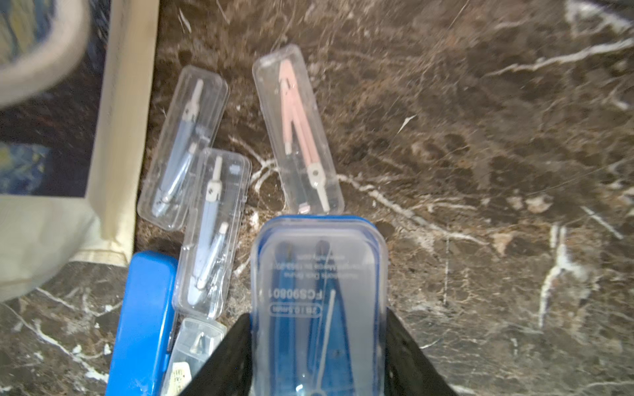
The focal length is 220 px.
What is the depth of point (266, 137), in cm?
20.3
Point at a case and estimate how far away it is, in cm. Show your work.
Pixel: (311, 188)
Opposite edges: (270, 141), (323, 127)
Apparent size = √((323 − 270)² + (141 − 127)²) = 55 px
Real size ≈ 4.6 cm
Depth = focal length × real size ÷ apparent size = 220 × 4.6 ÷ 55 = 18.4 cm
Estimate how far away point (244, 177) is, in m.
0.196
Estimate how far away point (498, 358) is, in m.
0.163
